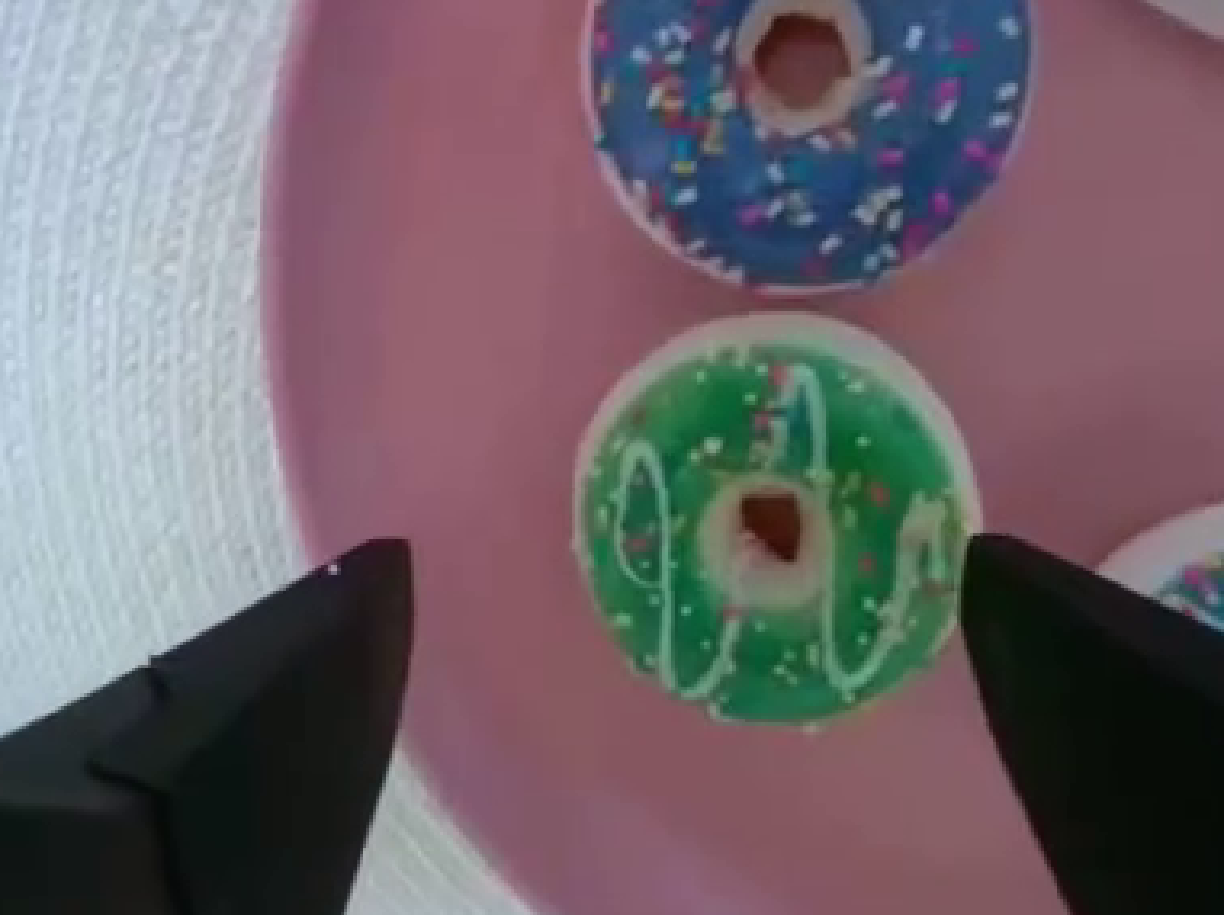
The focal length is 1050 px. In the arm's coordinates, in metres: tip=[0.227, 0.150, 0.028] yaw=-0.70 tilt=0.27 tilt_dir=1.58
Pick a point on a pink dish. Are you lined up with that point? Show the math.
Pink dish: pixel (435, 303)
Where the gripper would land: (711, 545)
Error right in the image ≈ -0.033 m
Error up in the image ≈ 0.030 m
Image right, in the arm's axes = (cos(yaw), sin(yaw)) = (cos(-0.70), sin(-0.70)) = (0.765, -0.644)
Image up, in the arm's axes = (-sin(yaw), cos(yaw)) = (0.644, 0.765)
Move = error right × image right + error up × image up = -0.033 × (0.765, -0.644) + 0.030 × (0.644, 0.765) = (-0.006, 0.044) m
New position = tip + move = (0.227, 0.150) + (-0.006, 0.044) = (0.221, 0.194) m
Length of the move = √((-0.006)² + 0.044²) = 0.044 m
Lined up (within 0.02 m)? 0.044 ≥ 0.02, so no
